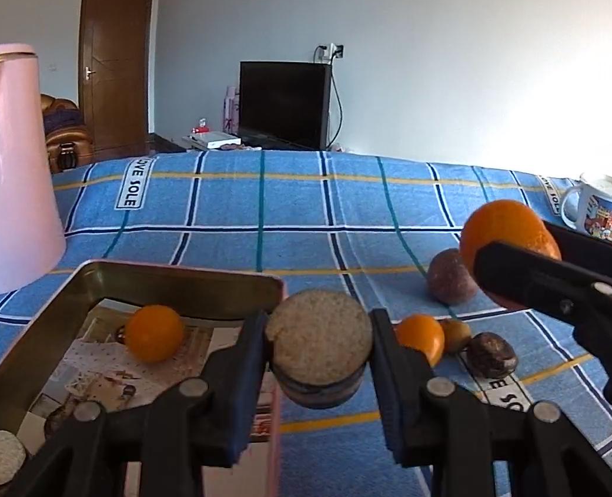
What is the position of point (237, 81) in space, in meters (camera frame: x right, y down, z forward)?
(-0.507, -1.210, 2.395)

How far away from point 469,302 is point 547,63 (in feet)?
3.783

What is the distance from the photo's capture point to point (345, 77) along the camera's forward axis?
1.640 metres

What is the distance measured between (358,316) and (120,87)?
454.2cm

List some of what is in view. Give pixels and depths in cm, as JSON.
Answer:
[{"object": "dark fruit", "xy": [492, 354], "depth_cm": 20.8}, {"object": "metal tin", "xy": [174, 282], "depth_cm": 23.6}, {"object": "purple-brown round fruit", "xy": [451, 276], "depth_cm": 27.3}, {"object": "printed mug", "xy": [601, 209], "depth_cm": 38.4}]

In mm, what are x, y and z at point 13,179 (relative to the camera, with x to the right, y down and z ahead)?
(-255, -55, 231)

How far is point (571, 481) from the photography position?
0.154 feet

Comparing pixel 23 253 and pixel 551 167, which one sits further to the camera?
pixel 551 167

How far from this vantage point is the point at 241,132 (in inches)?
85.77

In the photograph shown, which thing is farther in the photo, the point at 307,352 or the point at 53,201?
the point at 53,201

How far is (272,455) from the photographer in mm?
120

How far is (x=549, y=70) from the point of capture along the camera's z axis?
0.918 meters

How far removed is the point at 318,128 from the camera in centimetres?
164.2

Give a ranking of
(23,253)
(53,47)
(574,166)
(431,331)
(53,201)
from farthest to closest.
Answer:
(53,47) > (574,166) > (53,201) > (23,253) > (431,331)

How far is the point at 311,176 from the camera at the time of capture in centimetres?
43.7

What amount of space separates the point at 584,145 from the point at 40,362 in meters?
1.395

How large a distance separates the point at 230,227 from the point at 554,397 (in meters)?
0.340

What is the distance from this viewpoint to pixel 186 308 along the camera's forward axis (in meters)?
0.248
